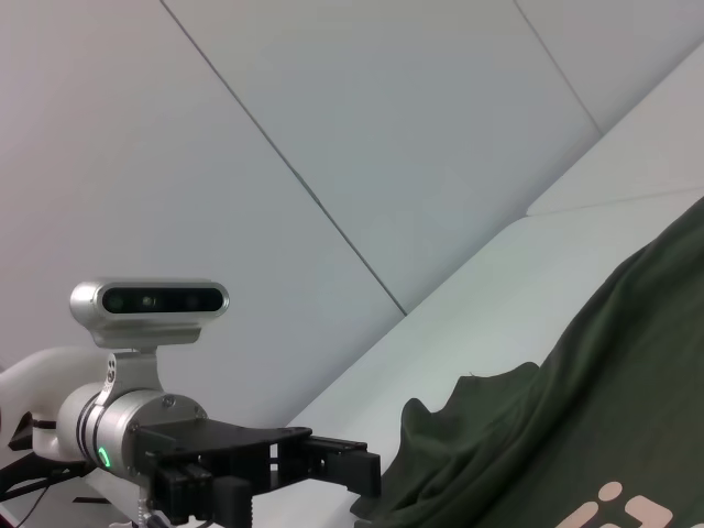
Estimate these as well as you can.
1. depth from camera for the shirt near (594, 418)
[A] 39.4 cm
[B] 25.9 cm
A
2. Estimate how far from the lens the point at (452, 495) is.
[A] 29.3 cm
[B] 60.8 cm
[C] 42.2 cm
C
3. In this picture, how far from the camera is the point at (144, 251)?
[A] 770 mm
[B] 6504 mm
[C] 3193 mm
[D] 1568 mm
A
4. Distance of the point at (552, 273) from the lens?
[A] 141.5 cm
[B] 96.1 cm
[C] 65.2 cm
C
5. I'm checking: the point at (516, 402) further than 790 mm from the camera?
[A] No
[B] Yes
A
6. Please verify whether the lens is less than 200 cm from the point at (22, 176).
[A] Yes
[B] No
A
